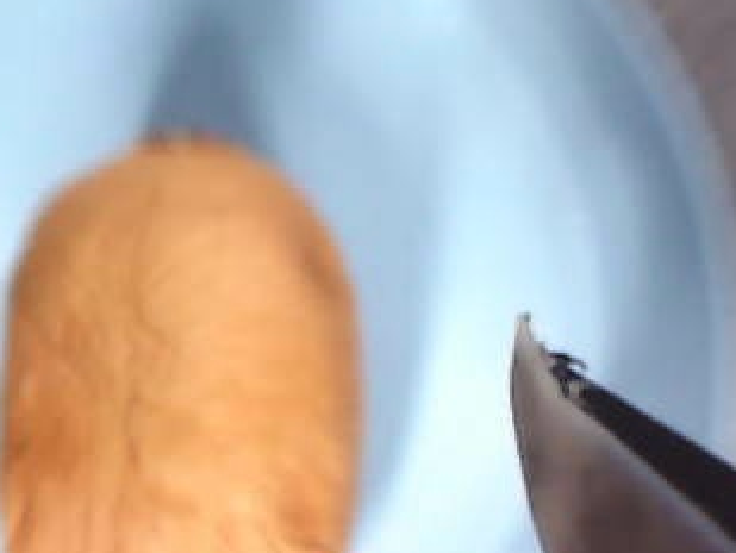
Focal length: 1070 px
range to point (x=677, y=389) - 19 cm
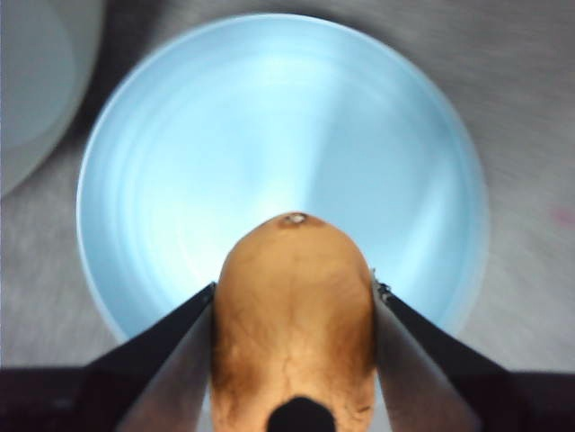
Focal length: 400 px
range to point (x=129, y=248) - 22 cm
